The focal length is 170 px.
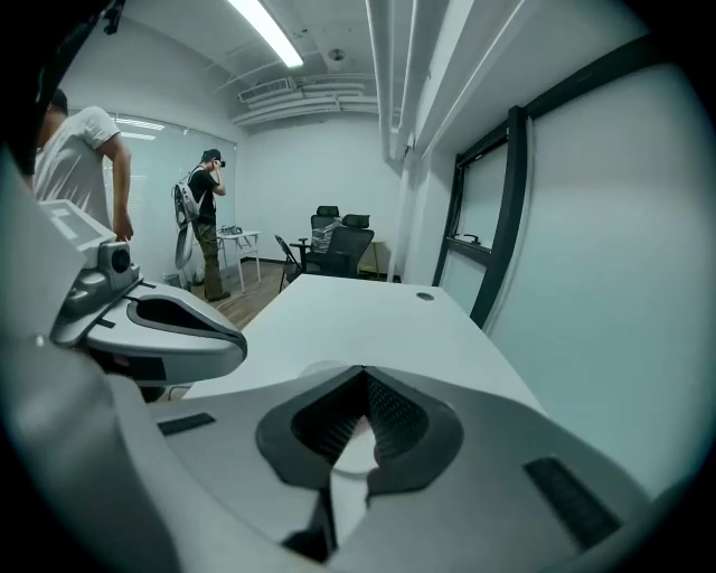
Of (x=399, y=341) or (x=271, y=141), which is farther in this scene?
(x=271, y=141)

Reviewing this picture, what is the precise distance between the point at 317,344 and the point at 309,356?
37 millimetres

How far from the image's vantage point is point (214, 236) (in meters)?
1.66

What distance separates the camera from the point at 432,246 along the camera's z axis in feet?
5.77

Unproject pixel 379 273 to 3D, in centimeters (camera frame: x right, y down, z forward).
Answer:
(31.4, -20.9, 299.7)

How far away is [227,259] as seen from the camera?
2817mm

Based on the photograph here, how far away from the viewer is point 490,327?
90.1 centimetres

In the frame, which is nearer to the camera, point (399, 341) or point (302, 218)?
point (399, 341)

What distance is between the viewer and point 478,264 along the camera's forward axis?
1.12 meters

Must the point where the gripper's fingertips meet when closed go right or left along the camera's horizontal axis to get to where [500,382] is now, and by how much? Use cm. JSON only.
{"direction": "right", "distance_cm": 28.2}

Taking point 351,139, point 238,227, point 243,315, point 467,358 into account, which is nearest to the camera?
point 467,358

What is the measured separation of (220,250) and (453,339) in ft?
12.39

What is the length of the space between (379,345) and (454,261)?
152.8 centimetres

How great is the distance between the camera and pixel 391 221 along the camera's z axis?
2692mm

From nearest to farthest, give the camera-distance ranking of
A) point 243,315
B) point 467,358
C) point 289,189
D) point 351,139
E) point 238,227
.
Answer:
point 467,358 < point 243,315 < point 238,227 < point 351,139 < point 289,189

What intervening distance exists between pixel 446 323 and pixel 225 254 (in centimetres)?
363.8

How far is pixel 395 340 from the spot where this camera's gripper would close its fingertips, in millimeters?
286

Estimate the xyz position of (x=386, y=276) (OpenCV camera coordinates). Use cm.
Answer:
(43.2, -14.9, 298.2)

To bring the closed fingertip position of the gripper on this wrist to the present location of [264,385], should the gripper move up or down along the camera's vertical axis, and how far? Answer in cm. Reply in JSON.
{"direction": "down", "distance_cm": 10.7}

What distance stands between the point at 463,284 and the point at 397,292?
1023mm

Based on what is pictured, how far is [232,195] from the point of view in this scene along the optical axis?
268.7 cm

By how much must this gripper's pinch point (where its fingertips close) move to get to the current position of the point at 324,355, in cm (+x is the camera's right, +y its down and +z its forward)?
(-6.5, 8.2, 20.4)

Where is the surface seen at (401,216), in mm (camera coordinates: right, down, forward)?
(546, -968, 2256)

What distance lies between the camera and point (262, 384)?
0.744ft

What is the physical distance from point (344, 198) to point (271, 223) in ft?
4.98

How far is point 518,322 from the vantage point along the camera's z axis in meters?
0.67
